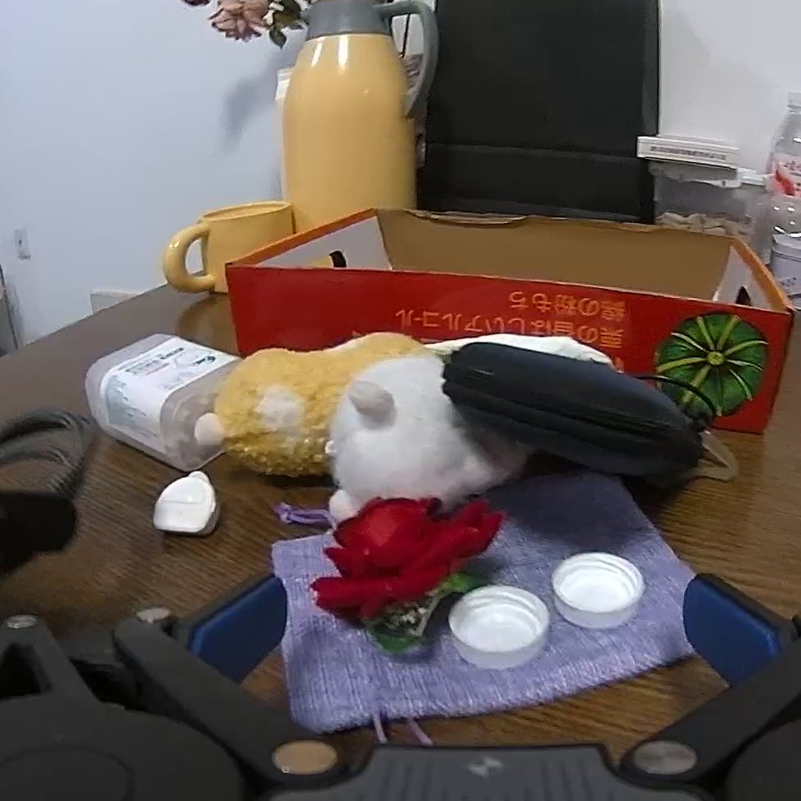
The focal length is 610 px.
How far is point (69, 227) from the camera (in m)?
1.140
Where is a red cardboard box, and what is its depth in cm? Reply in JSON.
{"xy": [681, 305], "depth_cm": 28.3}
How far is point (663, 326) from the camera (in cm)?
29.1
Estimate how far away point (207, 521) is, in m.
0.222
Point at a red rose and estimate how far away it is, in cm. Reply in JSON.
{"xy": [393, 554], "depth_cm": 15.9}
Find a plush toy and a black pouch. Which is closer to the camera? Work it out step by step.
Plush toy: at (273, 409), depth: about 23.2 cm
Black pouch: at (584, 413), depth: about 16.7 cm
Comparison: 16.7 < 23.2
Answer: black pouch
